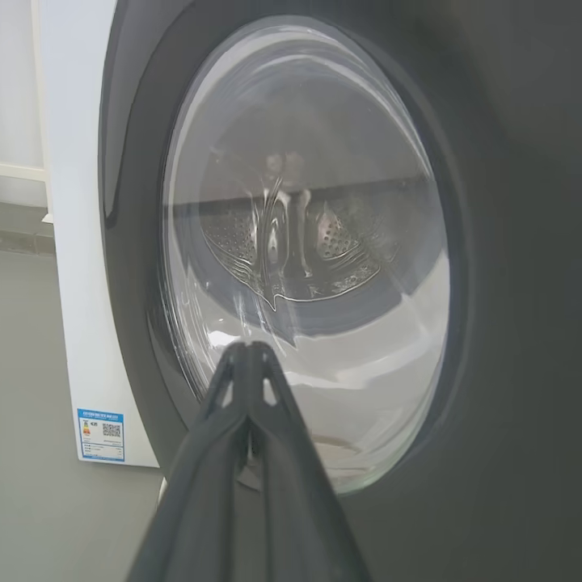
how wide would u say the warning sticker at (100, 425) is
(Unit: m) 0.063 m.
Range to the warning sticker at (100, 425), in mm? 579 mm.
